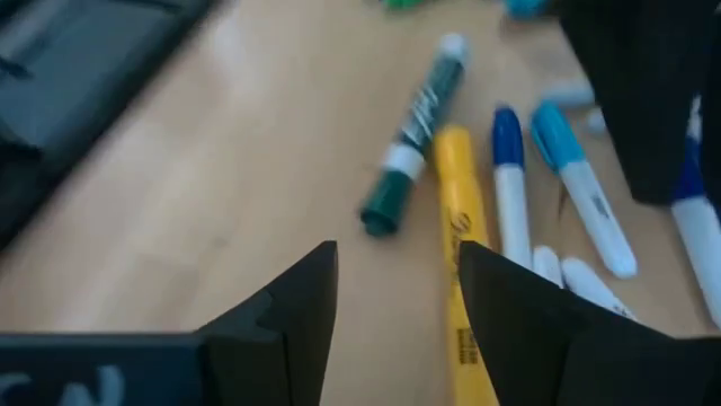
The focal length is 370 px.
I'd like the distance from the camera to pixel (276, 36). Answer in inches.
about 9.0 inches
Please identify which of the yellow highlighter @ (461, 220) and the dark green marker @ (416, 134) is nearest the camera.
the yellow highlighter
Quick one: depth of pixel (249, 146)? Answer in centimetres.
about 18.4 centimetres
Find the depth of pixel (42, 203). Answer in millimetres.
about 172 millimetres
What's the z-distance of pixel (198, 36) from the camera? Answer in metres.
about 0.232 metres
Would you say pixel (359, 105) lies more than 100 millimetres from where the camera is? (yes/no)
yes
